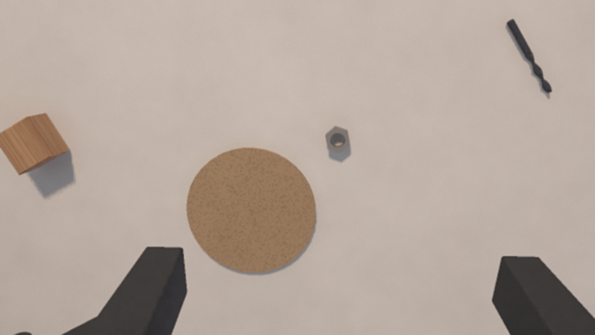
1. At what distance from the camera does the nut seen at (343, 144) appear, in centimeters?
32.9
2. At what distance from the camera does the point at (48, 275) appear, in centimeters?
37.9
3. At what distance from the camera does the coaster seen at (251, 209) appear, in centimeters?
34.9
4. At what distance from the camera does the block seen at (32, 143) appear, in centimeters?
32.7
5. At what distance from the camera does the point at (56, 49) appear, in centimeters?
33.5
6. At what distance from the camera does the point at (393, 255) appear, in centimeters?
35.4
